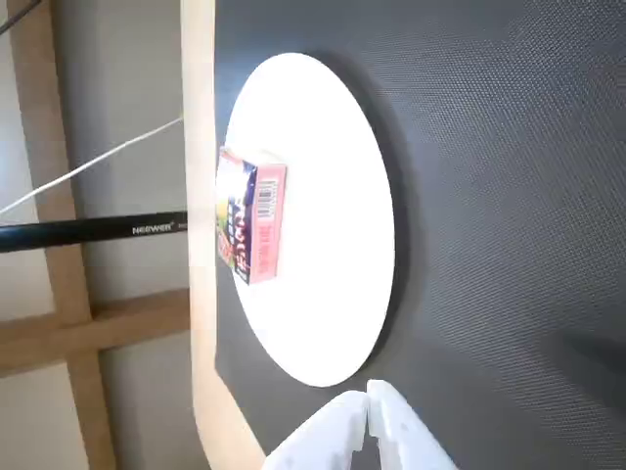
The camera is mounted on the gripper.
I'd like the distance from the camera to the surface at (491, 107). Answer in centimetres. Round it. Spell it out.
nine centimetres
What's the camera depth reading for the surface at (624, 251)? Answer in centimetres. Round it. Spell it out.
seven centimetres
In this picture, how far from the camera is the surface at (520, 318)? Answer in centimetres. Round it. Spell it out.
nine centimetres
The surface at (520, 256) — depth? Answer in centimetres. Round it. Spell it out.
nine centimetres
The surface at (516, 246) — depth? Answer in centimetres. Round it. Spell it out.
nine centimetres
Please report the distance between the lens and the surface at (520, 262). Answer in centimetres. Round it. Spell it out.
nine centimetres
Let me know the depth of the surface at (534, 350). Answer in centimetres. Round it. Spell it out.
nine centimetres
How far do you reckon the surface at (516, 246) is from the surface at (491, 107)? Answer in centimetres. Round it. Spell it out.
four centimetres
